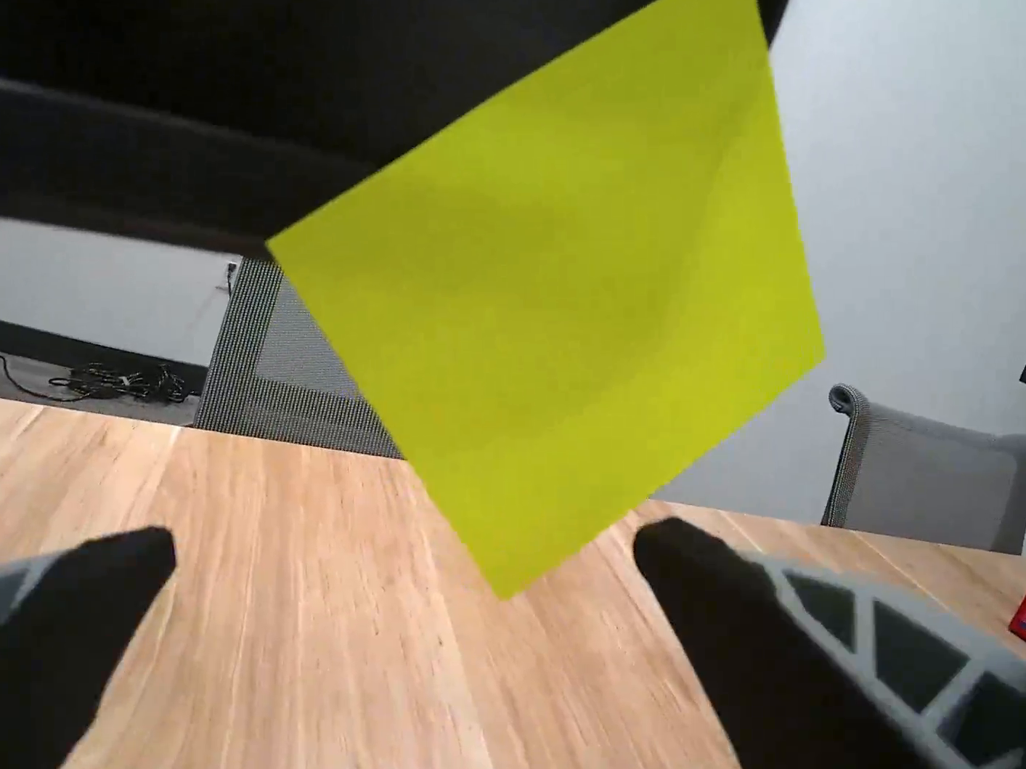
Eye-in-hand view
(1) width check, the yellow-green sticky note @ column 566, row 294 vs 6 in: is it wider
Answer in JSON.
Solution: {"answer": false}
